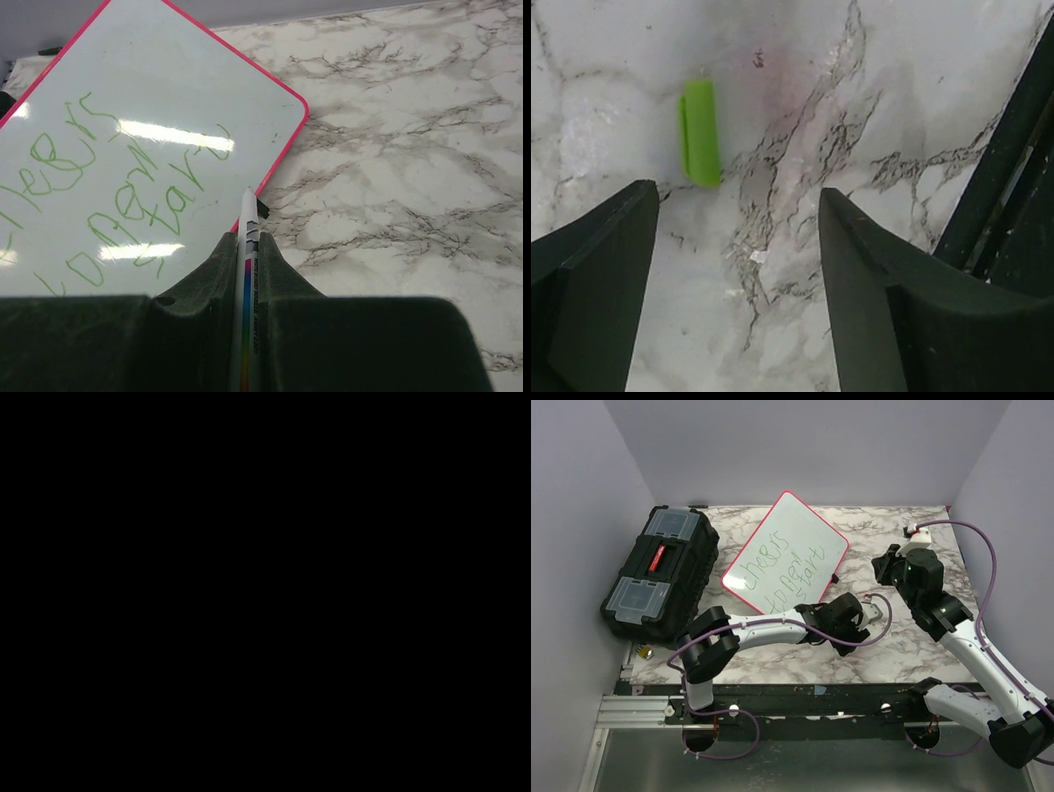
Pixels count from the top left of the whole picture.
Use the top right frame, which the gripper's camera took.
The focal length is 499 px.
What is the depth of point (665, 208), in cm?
20.5
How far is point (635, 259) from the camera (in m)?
0.126
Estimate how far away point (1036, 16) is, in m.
0.210
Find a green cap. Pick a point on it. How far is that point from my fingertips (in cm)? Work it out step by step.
Where the fingertips would meet: at (733, 200), depth ≈ 14.9 cm
Green cap: at (700, 132), depth ≈ 19.6 cm
Ahead = object depth − fingertip depth = 19.6 − 14.9 = 4.7 cm
Right of the fingertips ≈ -1.5 cm
Down from the fingertips ≈ -2.1 cm
Total distance = √(ahead² + right² + down²) = √(4.7² + (-1.5)² + (-2.1)²) = 5.4 cm
